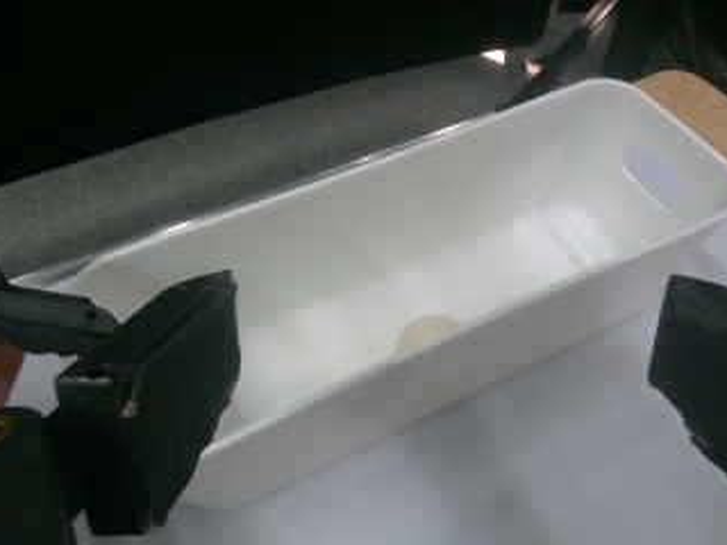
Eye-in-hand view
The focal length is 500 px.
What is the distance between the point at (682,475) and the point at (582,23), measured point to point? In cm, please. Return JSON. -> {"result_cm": 124.2}
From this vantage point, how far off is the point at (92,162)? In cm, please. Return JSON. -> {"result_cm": 135.3}
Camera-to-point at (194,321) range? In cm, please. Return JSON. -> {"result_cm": 7.4}
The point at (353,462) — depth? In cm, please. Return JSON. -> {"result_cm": 24.7}
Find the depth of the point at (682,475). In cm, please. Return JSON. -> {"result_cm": 22.5}
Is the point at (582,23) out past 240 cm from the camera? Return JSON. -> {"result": false}
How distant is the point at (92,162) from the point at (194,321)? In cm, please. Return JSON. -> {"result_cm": 148.6}
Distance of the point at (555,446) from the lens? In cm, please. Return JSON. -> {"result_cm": 24.0}
